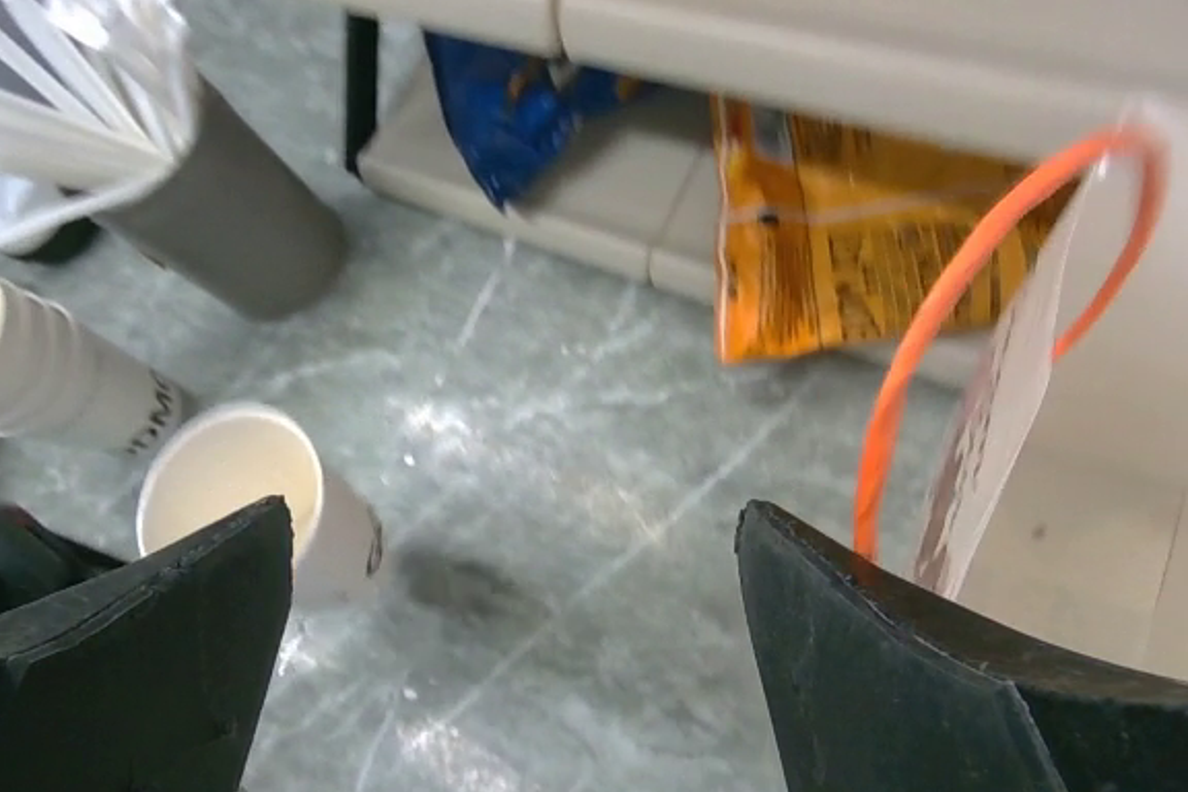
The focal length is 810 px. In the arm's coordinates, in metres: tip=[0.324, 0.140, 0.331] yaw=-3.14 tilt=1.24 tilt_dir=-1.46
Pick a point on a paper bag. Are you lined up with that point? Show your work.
Paper bag: pixel (1057, 524)
Spot straight below the gripper: (713, 644)
Gap right in the picture: about 0.174 m
Gap up in the picture: about 0.055 m
Picture right, in the arm's axes = (cos(yaw), sin(yaw)) = (cos(-3.14), sin(-3.14)) = (-1.000, -0.002)
Picture up, in the arm's axes = (-sin(yaw), cos(yaw)) = (0.002, -1.000)
Move = gap right * picture right + gap up * picture up = 0.174 * (-1.000, -0.002) + 0.055 * (0.002, -1.000) = (-0.174, -0.055) m
Goal = tip + move = (0.324, 0.140) + (-0.174, -0.055) = (0.150, 0.085) m
Length of the move = sqrt((-0.174)^2 + (-0.055)^2) = 0.182 m
Lined up (within 0.02 m)? 0.182 >= 0.02, so no
